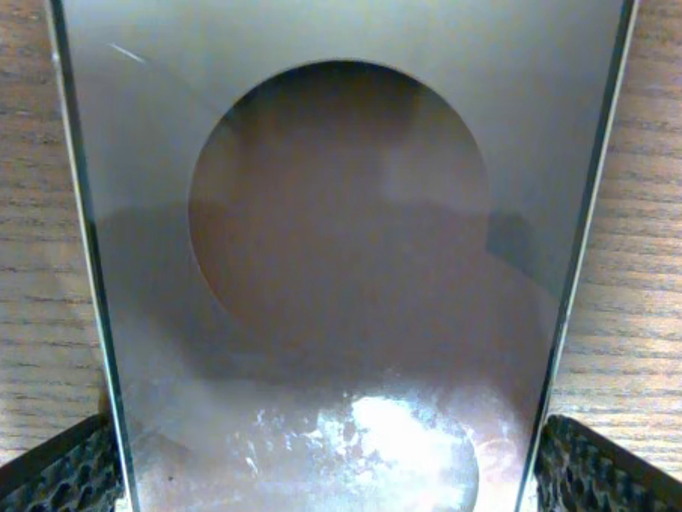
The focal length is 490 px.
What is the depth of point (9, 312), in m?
0.086
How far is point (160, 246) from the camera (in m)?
0.081
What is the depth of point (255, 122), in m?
0.075
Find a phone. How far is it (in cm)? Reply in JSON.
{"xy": [337, 151], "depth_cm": 7.8}
